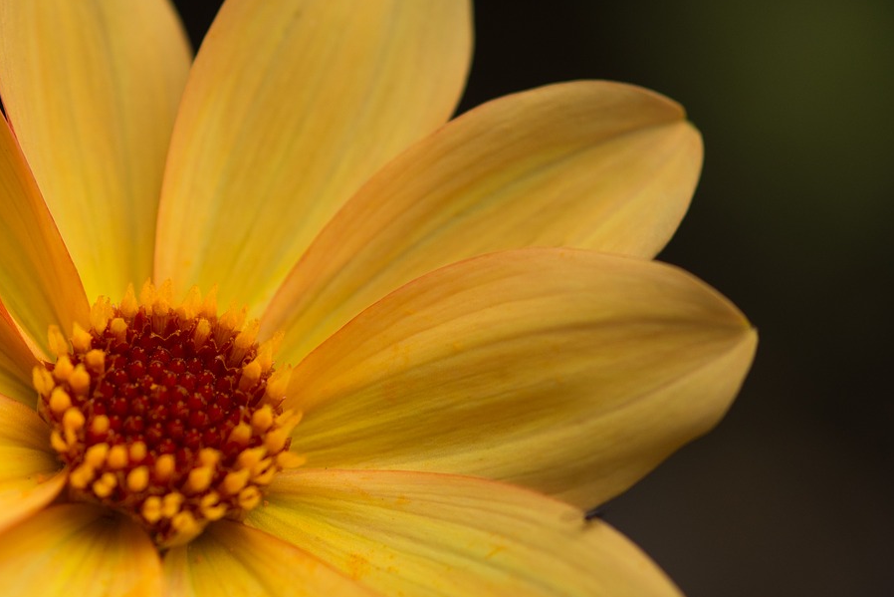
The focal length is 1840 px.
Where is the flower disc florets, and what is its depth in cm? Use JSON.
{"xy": [166, 412], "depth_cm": 12.9}
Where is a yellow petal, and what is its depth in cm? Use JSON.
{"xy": [525, 371], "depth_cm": 12.5}
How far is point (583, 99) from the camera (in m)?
0.13
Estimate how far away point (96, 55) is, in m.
0.14
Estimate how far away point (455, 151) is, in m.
0.13
